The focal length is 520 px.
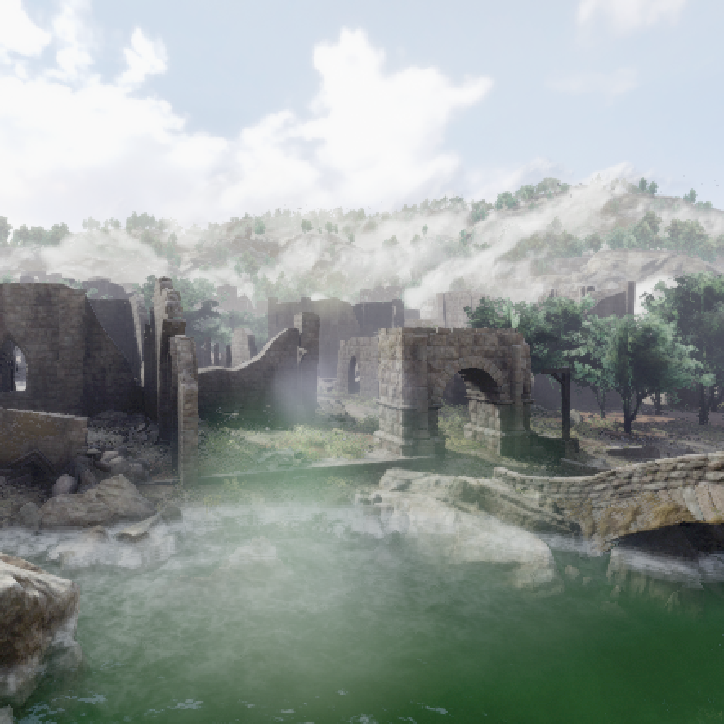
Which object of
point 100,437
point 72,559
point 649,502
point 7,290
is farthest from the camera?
point 7,290

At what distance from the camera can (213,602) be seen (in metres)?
14.2

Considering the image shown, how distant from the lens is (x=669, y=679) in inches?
528

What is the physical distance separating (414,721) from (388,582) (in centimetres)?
546

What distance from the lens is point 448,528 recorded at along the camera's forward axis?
19323 millimetres

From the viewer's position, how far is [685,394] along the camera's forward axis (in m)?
64.4

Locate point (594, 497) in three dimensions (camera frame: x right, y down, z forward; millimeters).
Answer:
(7650, 4500, 18446)

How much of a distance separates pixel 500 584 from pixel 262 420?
1678 centimetres

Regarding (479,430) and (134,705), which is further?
(479,430)

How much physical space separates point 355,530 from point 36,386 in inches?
756

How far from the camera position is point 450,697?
12.3 metres

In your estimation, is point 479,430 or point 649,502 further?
point 479,430

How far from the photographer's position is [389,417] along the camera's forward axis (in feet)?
86.7

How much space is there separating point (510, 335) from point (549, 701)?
711 inches

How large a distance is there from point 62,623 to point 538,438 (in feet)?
79.1

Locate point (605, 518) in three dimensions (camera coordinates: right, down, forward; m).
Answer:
(7.82, 5.07, 18.03)

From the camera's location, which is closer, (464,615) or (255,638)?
(255,638)

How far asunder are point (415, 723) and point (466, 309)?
2980 cm

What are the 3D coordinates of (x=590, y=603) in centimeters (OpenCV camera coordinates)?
(673, 719, 1663)

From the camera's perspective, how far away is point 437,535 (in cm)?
1914

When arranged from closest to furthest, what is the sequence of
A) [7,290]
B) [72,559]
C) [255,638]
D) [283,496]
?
[255,638] < [72,559] < [283,496] < [7,290]

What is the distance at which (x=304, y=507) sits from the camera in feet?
65.6

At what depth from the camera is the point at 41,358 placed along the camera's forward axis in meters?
26.6
